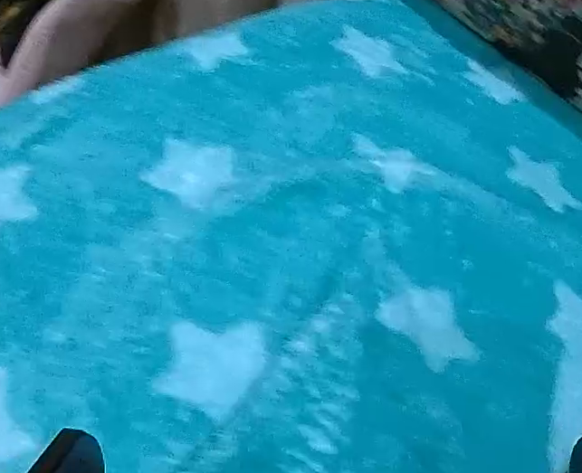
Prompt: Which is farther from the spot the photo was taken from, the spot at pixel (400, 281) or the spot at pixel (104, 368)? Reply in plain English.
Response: It's the spot at pixel (400, 281).

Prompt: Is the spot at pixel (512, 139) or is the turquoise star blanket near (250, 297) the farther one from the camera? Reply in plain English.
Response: Farther: the spot at pixel (512, 139)

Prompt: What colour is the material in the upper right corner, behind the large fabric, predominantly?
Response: Dark, nearly black

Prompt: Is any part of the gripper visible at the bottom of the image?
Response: Yes, dark parts of the gripper are visible at the bottom.

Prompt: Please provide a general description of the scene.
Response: A soft, slightly rumpled turquoise fabric with a pattern of pale stars fills most of the view. A dark patterned material is visible at the upper right, and a beige or pinkish surface lies beyond the fabric at the upper left. The dark tips of the gripper appear at the lower corners.

